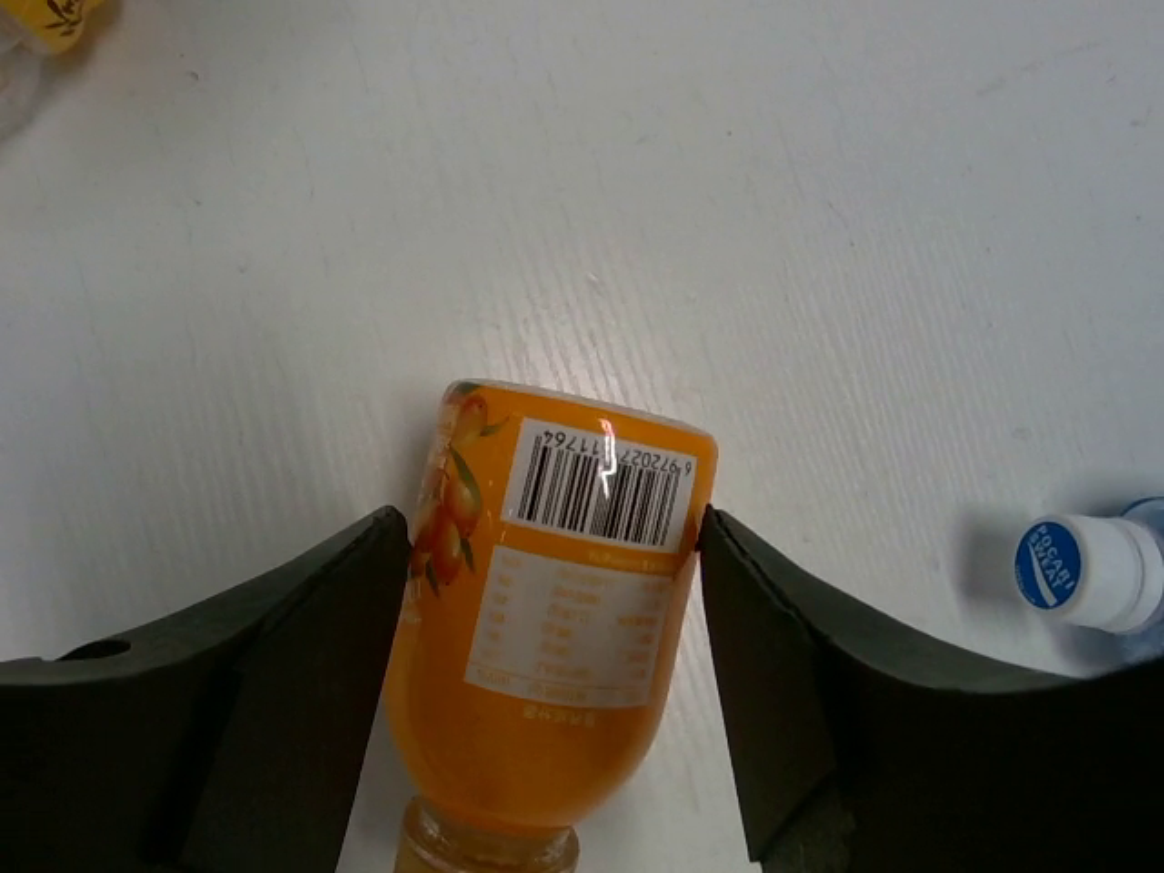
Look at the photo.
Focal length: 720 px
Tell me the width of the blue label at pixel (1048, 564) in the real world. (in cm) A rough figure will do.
2 cm
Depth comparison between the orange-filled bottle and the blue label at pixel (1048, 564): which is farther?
the blue label
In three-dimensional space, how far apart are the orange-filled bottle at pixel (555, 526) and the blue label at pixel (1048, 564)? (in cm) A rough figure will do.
15 cm
